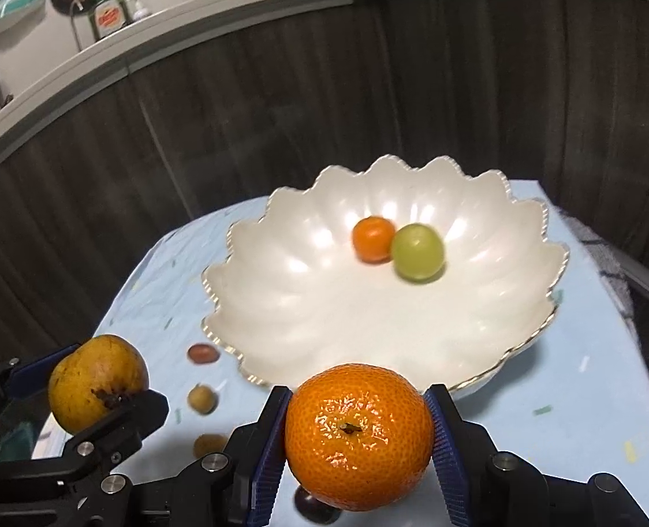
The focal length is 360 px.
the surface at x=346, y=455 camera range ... 0.083 m
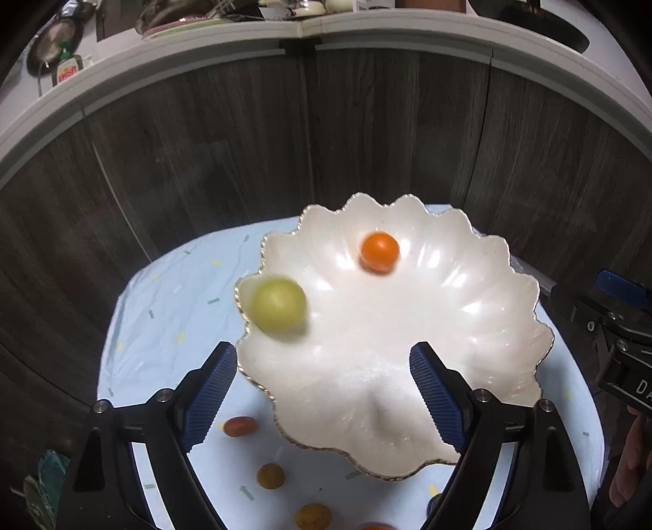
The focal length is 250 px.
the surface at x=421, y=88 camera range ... 0.300 m
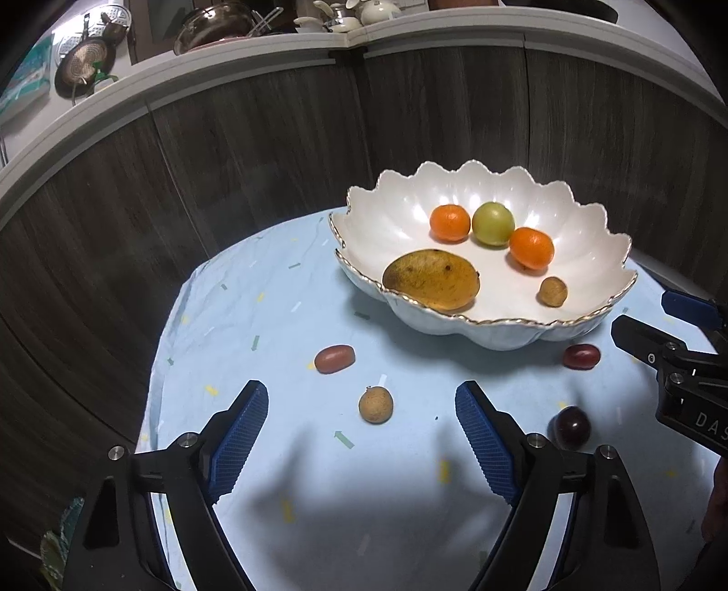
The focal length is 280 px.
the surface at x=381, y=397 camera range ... 0.167 m
